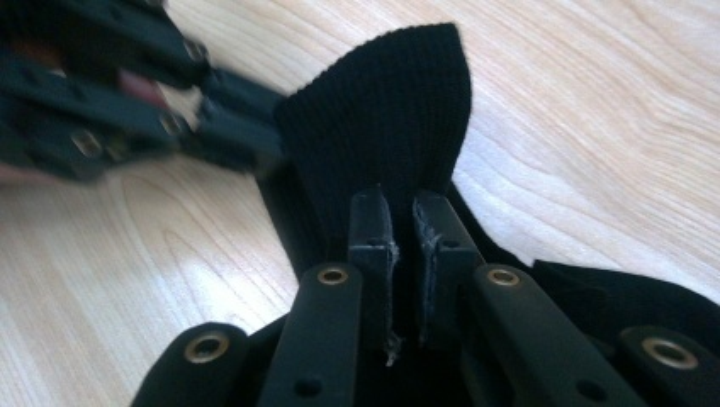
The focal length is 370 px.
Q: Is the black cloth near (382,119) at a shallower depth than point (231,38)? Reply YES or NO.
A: YES.
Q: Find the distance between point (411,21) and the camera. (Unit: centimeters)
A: 18.5 cm.
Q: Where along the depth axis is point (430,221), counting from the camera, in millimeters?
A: 86 mm.
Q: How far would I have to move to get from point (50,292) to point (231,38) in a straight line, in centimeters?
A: 14.9 cm.
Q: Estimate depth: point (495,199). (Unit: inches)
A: 5.8 in.
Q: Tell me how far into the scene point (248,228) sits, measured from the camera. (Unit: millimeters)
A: 157 mm.
